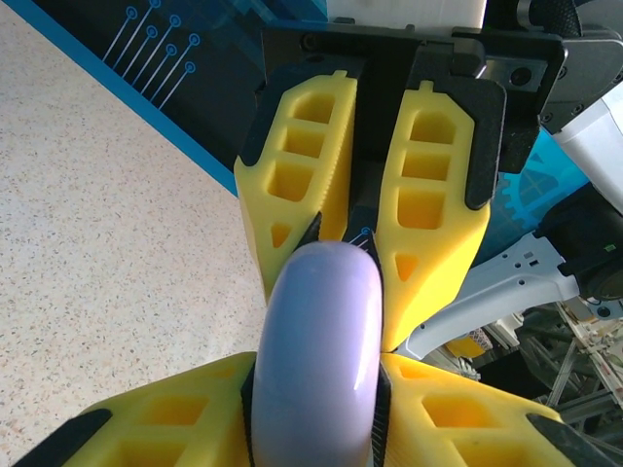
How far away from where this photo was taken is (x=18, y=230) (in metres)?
0.355

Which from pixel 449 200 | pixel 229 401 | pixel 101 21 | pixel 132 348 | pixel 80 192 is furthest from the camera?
pixel 101 21

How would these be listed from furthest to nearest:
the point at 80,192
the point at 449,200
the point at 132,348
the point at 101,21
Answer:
the point at 101,21 > the point at 80,192 > the point at 132,348 > the point at 449,200

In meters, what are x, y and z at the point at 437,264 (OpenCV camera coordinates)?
(0.028, 0.007, 0.083)

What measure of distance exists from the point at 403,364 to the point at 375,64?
0.304 ft

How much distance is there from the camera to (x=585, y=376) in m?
3.037

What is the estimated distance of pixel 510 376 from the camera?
276.2 cm

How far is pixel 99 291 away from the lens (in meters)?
0.379

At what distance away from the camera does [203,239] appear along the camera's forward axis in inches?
20.95

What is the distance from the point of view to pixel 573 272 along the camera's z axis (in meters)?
0.363

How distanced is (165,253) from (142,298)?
0.246ft

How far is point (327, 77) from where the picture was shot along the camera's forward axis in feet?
0.358

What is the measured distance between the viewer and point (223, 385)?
0.229ft

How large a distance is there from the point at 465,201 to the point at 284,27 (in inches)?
3.22

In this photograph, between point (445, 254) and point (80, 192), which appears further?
point (80, 192)

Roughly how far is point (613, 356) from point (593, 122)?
10.534 feet

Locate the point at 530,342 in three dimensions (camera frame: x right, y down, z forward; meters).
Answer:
(2.183, 1.099, 3.750)

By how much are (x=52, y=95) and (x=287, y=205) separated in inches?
21.16

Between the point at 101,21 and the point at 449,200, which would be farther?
the point at 101,21

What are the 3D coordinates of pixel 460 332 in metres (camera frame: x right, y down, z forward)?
(0.169, 0.112, 0.426)

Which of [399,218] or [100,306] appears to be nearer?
[399,218]

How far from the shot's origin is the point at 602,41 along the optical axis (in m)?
0.170

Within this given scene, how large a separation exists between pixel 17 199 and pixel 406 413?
1.445 ft
